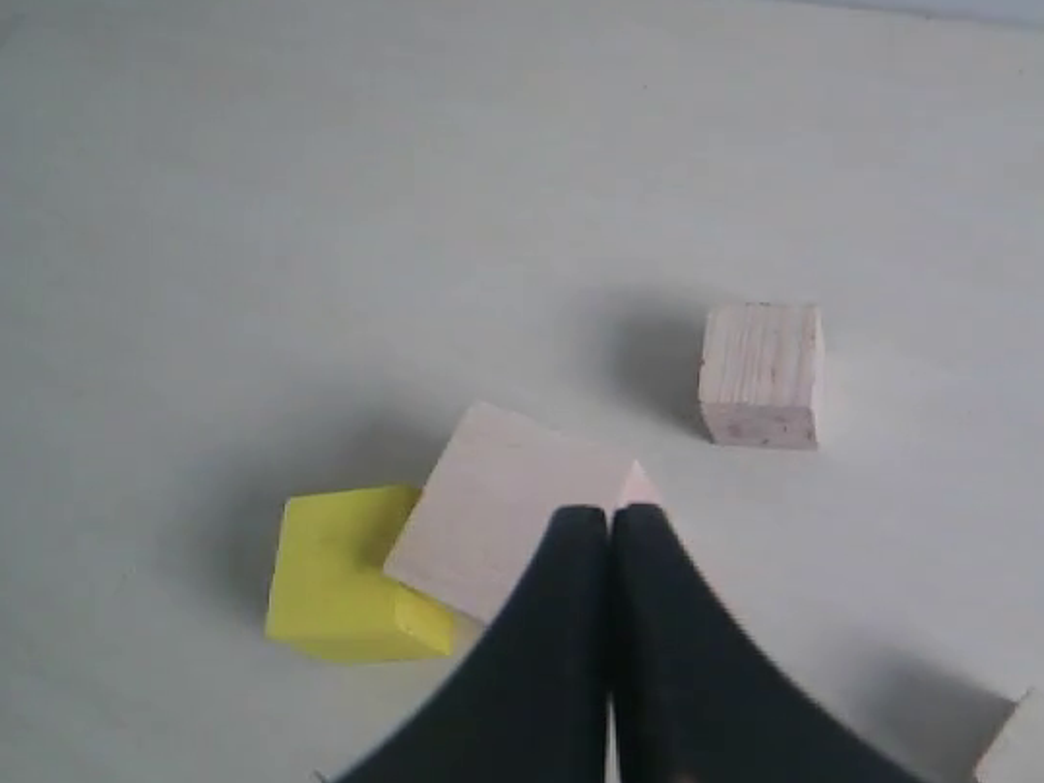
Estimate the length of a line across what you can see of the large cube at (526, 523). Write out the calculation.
Real size ≈ 7.8 cm
Endpoints: (476, 619), (571, 439)
Size in the image = √((571 − 476)² + (619 − 439)²) = 204 px
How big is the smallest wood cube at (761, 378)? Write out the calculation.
Real size ≈ 6.7 cm
Endpoints: (761, 305), (761, 446)
Size in the image = 446 − 305 = 141 px
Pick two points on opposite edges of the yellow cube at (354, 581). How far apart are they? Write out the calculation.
Real size ≈ 7.7 cm
Endpoints: (347, 492), (362, 662)
Size in the image = √((362 − 347)² + (662 − 492)²) = 171 px
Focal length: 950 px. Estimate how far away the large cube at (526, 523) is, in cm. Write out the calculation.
Depth = focal length × real size ÷ size in the image = 950 × 7.8 ÷ 204 = 36.3 cm
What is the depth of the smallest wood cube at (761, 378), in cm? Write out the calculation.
Depth = focal length × real size ÷ size in the image = 950 × 6.7 ÷ 141 = 45.1 cm
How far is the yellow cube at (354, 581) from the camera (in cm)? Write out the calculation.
Depth = focal length × real size ÷ size in the image = 950 × 7.7 ÷ 171 = 42.8 cm
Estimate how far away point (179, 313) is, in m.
0.59
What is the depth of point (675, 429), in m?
0.47
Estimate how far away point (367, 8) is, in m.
0.69
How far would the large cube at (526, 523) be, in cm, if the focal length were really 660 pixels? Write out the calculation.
Depth = focal length × real size ÷ size in the image = 660 × 7.8 ÷ 204 = 25.2 cm
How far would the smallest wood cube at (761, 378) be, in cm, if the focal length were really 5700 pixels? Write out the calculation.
Depth = focal length × real size ÷ size in the image = 5700 × 6.7 ÷ 141 = 270.9 cm
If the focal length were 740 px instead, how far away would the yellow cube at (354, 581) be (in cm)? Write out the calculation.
Depth = focal length × real size ÷ size in the image = 740 × 7.7 ÷ 171 = 33.3 cm
